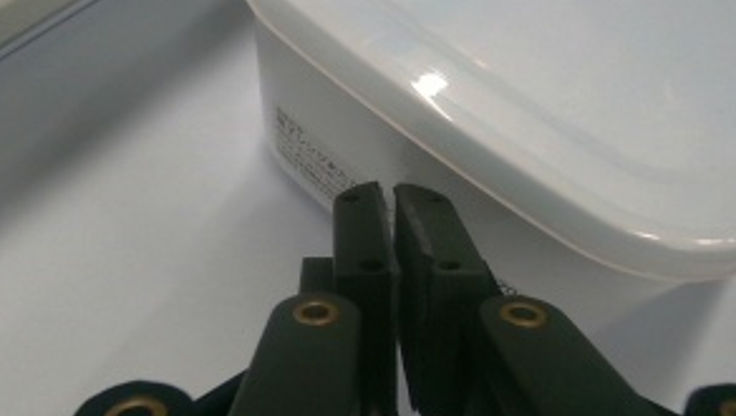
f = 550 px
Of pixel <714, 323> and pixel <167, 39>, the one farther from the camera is pixel <167, 39>.
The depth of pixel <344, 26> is 87 millimeters.
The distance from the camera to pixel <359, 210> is 100 millimeters.
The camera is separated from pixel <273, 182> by 151 millimeters.
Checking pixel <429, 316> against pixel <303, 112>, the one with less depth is pixel <429, 316>.
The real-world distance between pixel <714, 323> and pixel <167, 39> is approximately 178 millimeters.
